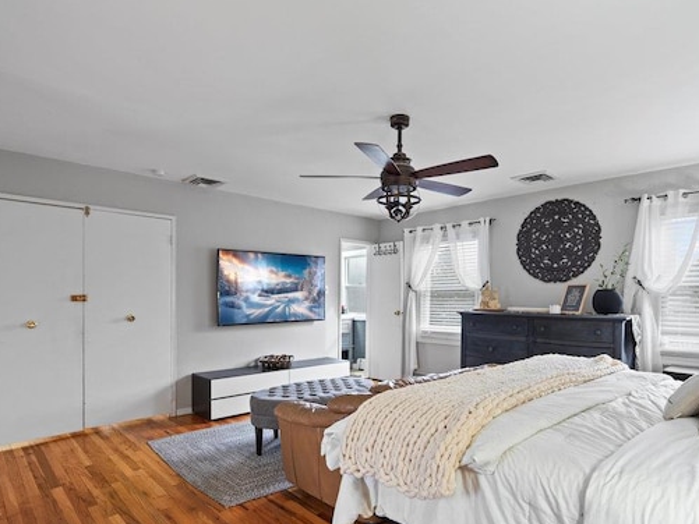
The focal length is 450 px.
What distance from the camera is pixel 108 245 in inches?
179

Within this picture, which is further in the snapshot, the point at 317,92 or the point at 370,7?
the point at 317,92

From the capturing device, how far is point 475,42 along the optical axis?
2.17 metres

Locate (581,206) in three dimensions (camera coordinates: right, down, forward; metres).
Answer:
(2.50, -0.59, 4.78)

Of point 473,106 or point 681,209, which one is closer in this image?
point 473,106

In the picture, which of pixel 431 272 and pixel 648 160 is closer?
pixel 648 160

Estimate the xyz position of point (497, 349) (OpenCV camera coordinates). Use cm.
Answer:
(158, 93, 475)

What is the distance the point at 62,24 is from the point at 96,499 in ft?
8.94

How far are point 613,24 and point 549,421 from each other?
1.76 metres

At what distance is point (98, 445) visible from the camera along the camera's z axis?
4.00m

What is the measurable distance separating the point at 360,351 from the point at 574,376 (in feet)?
16.9

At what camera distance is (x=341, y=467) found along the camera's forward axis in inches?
80.3

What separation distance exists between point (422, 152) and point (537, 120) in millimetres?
993

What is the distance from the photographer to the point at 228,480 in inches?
125

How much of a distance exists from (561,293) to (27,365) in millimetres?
5236

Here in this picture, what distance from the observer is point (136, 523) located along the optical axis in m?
2.62

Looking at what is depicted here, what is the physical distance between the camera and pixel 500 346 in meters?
4.73

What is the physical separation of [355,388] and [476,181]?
250 centimetres

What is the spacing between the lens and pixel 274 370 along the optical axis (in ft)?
17.3

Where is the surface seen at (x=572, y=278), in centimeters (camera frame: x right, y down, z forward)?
(242, 18, 481)

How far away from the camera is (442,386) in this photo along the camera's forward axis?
2.30 metres

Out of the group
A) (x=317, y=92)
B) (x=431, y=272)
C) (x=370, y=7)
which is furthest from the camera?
(x=431, y=272)

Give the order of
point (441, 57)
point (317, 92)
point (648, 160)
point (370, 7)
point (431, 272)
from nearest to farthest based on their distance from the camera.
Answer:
point (370, 7) → point (441, 57) → point (317, 92) → point (648, 160) → point (431, 272)
